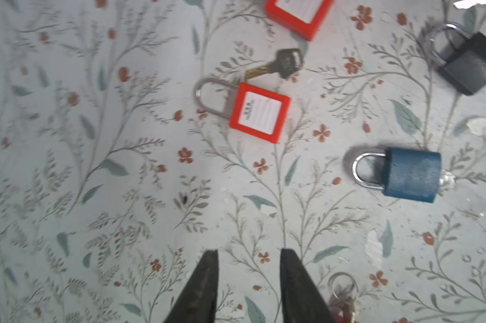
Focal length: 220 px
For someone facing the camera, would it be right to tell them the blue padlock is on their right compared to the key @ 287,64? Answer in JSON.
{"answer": "no"}

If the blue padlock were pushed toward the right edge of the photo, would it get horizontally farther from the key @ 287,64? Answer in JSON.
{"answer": "yes"}

